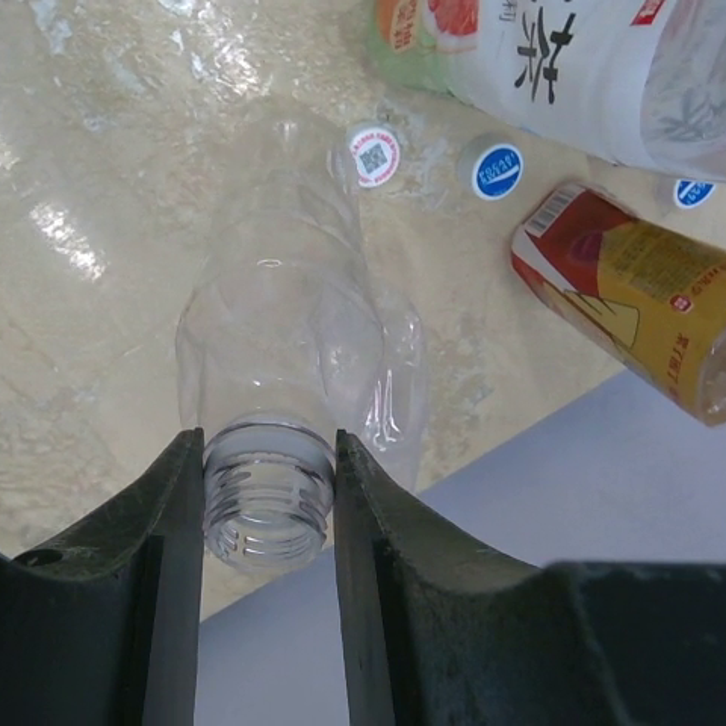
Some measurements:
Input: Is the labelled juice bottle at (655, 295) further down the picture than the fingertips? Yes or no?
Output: No.
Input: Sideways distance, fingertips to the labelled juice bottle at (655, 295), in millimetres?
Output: About 164 mm right.
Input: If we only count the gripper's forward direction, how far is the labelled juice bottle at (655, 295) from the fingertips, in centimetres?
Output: 10.5 cm in the pointing direction.
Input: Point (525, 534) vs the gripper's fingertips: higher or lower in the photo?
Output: Point (525, 534) is lower in the photo.
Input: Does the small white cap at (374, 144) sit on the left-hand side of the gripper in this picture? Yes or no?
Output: No.
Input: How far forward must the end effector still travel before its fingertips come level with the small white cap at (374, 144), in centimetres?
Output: Approximately 18.7 cm.
